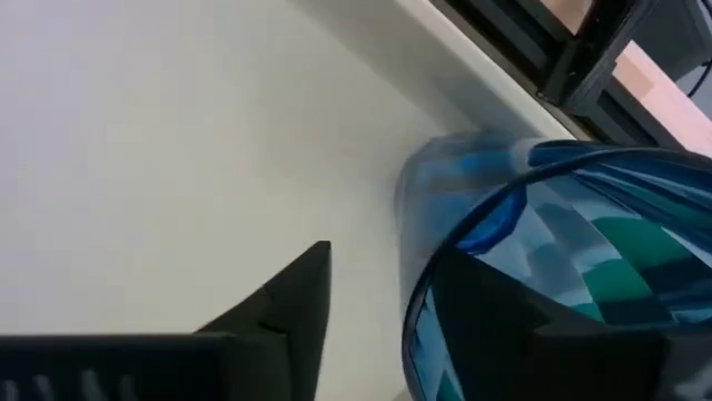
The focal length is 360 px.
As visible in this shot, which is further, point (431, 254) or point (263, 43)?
point (263, 43)

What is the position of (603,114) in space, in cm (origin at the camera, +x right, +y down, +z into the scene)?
(11.8, -4.0, 17.1)

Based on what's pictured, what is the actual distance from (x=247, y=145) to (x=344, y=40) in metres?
0.071

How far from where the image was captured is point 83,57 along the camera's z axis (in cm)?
17.2

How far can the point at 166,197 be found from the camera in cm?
19.5

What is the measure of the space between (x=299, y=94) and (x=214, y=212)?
7.9 cm

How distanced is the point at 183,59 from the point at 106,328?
0.166 metres

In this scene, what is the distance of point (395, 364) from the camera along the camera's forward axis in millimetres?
235

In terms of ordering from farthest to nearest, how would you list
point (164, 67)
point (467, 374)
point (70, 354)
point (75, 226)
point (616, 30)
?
point (75, 226), point (164, 67), point (616, 30), point (467, 374), point (70, 354)

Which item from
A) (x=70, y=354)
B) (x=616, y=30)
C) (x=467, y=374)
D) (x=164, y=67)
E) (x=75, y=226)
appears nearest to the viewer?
(x=70, y=354)

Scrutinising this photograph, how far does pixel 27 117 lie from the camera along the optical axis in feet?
0.589

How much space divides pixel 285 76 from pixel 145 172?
90mm

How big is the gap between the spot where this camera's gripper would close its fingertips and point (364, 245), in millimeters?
99

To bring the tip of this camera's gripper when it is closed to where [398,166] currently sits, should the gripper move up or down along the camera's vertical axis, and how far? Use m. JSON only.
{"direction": "up", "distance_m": 0.036}

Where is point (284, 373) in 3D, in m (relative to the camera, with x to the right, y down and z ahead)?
(-0.010, 0.026, 0.054)

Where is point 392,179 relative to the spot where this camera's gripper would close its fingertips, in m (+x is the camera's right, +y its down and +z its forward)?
(0.010, -0.029, 0.086)

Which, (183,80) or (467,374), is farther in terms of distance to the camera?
(183,80)

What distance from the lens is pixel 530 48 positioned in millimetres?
165

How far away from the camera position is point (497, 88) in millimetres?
160

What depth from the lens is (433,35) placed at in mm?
153

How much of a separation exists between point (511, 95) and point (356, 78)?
72mm

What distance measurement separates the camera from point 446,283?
0.092 m

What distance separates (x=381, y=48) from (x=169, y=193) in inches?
5.21

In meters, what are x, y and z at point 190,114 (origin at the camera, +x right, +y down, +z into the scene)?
(-0.082, -0.043, 0.182)

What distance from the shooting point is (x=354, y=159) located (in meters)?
0.192

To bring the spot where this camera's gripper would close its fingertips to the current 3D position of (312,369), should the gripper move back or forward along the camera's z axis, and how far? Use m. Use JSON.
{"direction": "back", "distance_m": 0.031}

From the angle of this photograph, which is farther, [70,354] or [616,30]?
[616,30]
